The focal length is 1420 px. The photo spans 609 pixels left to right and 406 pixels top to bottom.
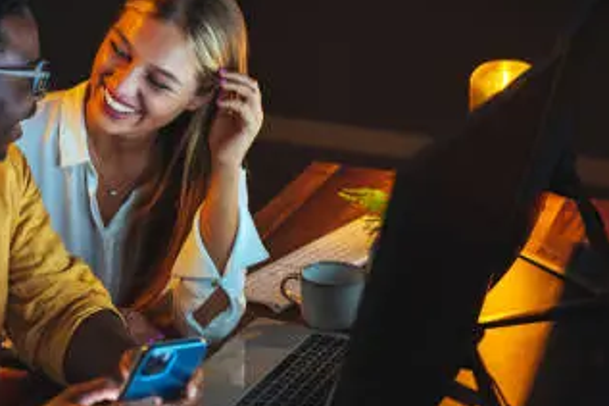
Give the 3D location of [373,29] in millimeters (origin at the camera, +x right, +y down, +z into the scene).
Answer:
(253, -636, 5267)

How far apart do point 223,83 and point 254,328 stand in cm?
47

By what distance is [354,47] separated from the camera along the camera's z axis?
5.30 metres

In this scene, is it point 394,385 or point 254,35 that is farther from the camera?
point 254,35

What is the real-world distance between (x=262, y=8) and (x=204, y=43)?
10.1ft

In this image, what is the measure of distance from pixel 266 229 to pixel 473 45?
286 cm

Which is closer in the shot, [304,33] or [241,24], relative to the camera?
[241,24]

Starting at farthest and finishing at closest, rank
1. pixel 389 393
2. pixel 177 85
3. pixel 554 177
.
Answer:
pixel 177 85 → pixel 554 177 → pixel 389 393

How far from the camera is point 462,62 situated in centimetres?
521

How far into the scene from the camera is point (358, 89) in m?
5.35

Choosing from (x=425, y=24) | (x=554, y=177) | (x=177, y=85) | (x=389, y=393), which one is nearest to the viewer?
(x=389, y=393)

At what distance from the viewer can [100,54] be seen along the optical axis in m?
2.32

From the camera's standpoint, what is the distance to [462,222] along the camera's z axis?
45.7 inches

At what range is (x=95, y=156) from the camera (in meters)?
2.40

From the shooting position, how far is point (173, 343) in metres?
1.46

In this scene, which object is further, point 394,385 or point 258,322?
point 258,322

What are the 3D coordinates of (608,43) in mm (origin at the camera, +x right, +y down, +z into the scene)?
(1043, -549, 4995)

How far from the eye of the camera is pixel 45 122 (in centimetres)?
239

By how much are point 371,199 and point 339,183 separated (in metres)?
0.22

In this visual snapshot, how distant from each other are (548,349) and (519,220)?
47 centimetres

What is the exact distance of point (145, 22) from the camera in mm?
2278

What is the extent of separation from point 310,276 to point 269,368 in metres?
0.19

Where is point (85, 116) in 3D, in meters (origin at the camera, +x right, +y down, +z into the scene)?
(-0.37, -0.15, 2.40)
